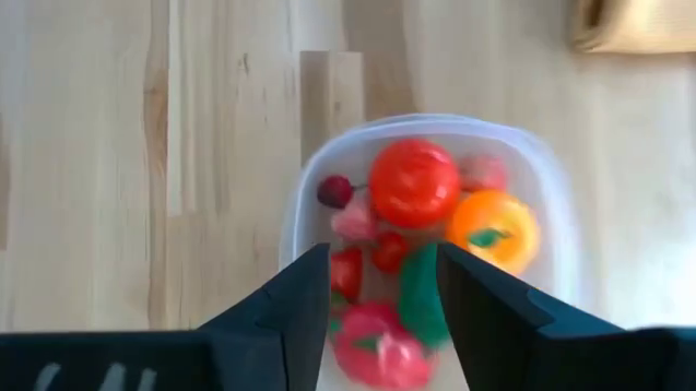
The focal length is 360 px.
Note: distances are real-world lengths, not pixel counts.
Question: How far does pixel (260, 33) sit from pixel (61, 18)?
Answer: The straight-line distance between pixel (61, 18) and pixel (260, 33) is 123 mm.

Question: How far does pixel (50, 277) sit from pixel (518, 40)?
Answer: The straight-line distance between pixel (518, 40) and pixel (50, 277) is 341 mm.

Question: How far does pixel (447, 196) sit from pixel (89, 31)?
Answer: The straight-line distance between pixel (89, 31) and pixel (447, 196) is 244 mm.

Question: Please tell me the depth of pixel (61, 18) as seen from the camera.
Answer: Relative to the camera, pixel (61, 18) sits at a depth of 226 mm.

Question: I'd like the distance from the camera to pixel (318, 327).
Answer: From the viewpoint of this photo, pixel (318, 327) is 83 mm away.

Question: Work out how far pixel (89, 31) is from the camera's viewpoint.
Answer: The picture puts pixel (89, 31) at a depth of 227 mm.

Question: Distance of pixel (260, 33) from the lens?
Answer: Pixel (260, 33) is at a depth of 236 mm.

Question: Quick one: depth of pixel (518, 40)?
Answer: From the viewpoint of this photo, pixel (518, 40) is 250 mm away.

